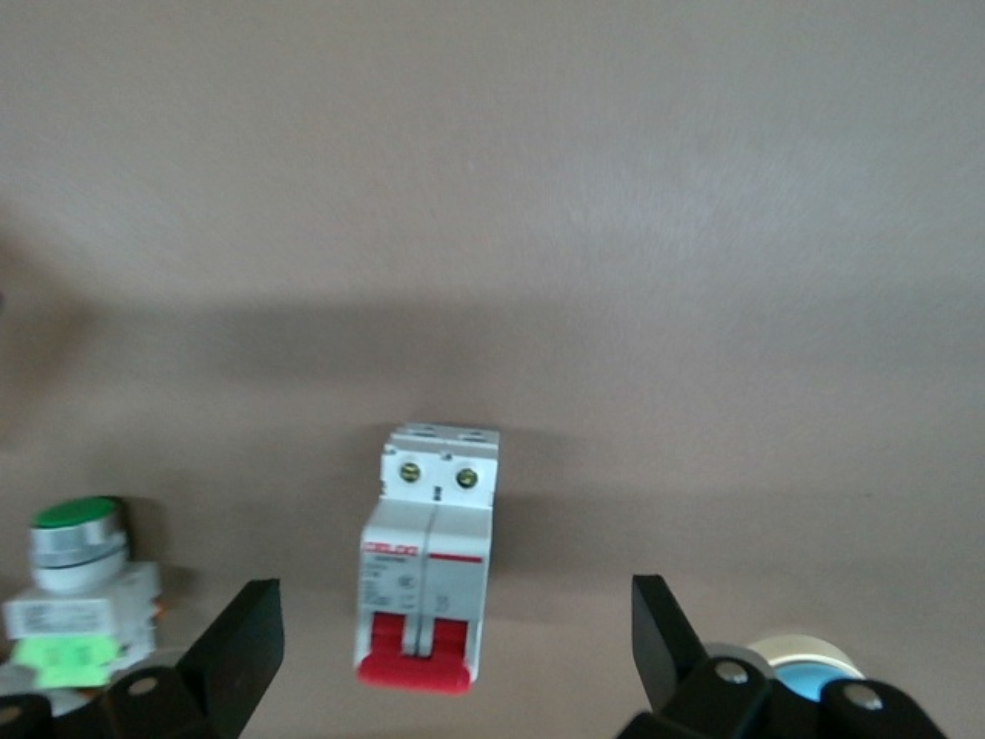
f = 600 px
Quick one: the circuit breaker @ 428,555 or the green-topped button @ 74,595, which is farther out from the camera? The green-topped button
